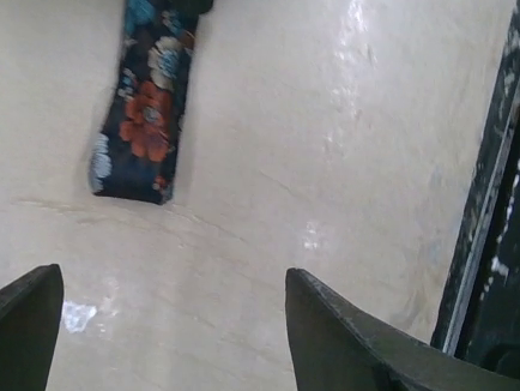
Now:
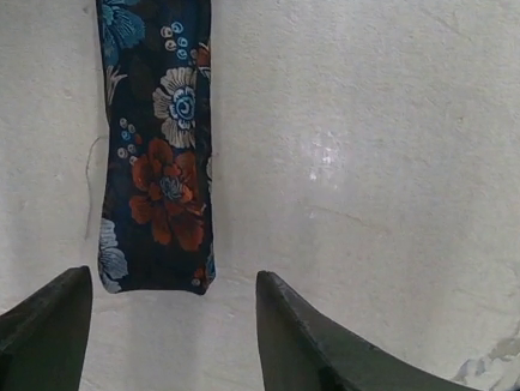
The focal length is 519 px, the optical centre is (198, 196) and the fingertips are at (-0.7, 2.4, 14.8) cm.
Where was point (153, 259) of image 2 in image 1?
[129, 166]
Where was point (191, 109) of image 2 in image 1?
[174, 66]
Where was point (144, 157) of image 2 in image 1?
[136, 96]
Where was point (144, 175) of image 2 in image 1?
[134, 108]
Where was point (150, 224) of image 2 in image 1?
[131, 141]
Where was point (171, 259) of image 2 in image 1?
[142, 169]
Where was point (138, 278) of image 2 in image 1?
[117, 183]
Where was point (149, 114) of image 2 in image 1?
[144, 65]
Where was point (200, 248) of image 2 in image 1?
[163, 161]
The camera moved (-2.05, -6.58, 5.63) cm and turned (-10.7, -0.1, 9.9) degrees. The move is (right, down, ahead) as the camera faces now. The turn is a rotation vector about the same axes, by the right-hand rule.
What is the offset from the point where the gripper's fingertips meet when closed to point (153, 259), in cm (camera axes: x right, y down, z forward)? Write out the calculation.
Match in image 1: (129, 166)
Lens distortion: small
Corrected for the turn = (129, 166) rotated by (10.7, 0.1, -9.9) degrees = (115, 80)
Disparity in y = 80 - 259 = -179 px
Pixels from centre = 80 - 196 = -116 px
Depth = (focal length * move down - pixels from centre * move ahead) / disparity = (519 * (-6.58) - (-116) * 5.63) / (-179) = (-3415.02 - (-653.08)) / (-179) = -2761.94 / (-179) = 15.4 cm
Right of the camera = (x - centre x) * depth / focal length = (153 - 198) * 15.4 / 519 = -1.3 cm
Down from the camera = (y - centre y) * depth / focal length = (259 - 196) * 15.4 / 519 = 1.9 cm
From the fingertips = (right, down, depth) - fingertips = (-1.3, 1.9, 15.4) - (-0.7, 2.4, 14.8) = (-0.6, -0.5, 0.6) cm
Between the fingers? maybe
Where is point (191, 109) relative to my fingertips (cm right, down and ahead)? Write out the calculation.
Match in image 1: (174, 66)
Lens distortion: small
Corrected for the turn = (174, 66) rotated by (10.7, 0.1, -9.9) degrees = (141, -36)
Disparity in y = -36 - 109 = -145 px
Pixels from centre = -36 - 196 = -232 px
Depth = (focal length * move down - pixels from centre * move ahead) / disparity = (519 * (-6.58) - (-232) * 5.63) / (-145) = (-3415.02 - (-1306.16)) / (-145) = -2108.86 / (-145) = 14.5 cm
Right of the camera = (x - centre x) * depth / focal length = (191 - 198) * 14.5 / 519 = -0.2 cm
Down from the camera = (y - centre y) * depth / focal length = (109 - 196) * 14.5 / 519 = -2.4 cm
From the fingertips = (right, down, depth) - fingertips = (-0.2, -2.4, 14.5) - (-0.7, 2.4, 14.8) = (0.5, -4.8, -0.3) cm
Between the fingers? no
